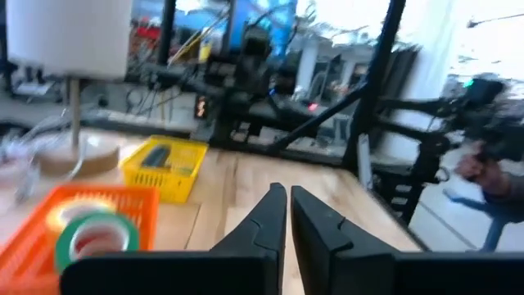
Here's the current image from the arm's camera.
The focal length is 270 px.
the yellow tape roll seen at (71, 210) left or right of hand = Left.
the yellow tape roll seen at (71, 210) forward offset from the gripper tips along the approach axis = 14 cm.
